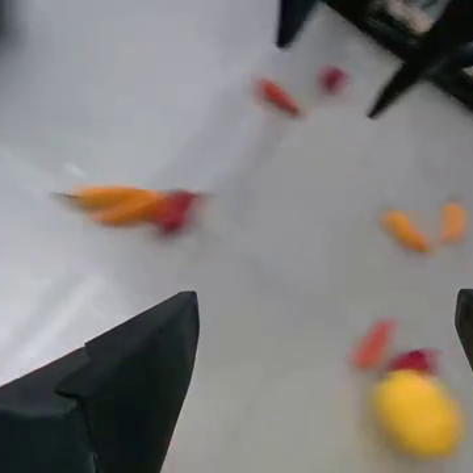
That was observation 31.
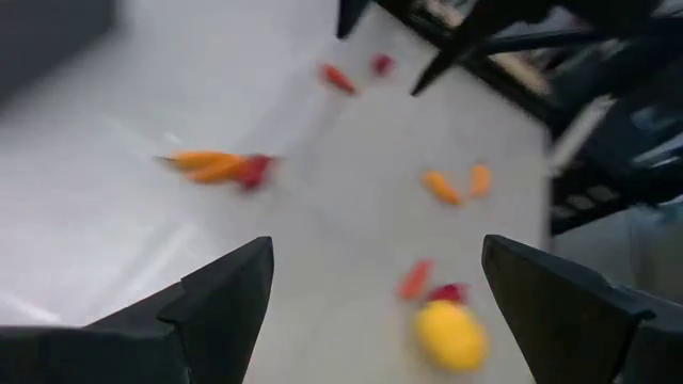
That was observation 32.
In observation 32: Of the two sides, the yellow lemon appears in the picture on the right.
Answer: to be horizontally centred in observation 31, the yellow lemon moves left.
